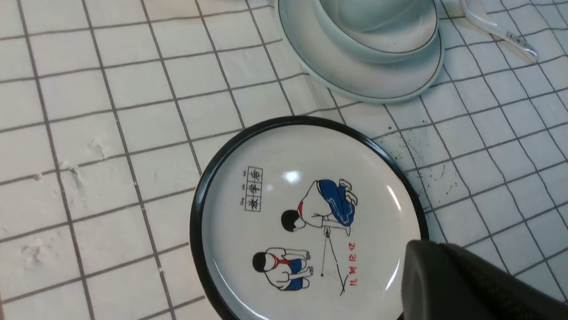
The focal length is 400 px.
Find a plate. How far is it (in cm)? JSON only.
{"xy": [306, 220], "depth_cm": 31.8}
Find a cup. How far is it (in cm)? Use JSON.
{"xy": [365, 14], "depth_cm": 36.1}
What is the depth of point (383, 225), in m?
0.332
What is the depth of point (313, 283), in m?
0.301
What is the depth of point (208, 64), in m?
0.352
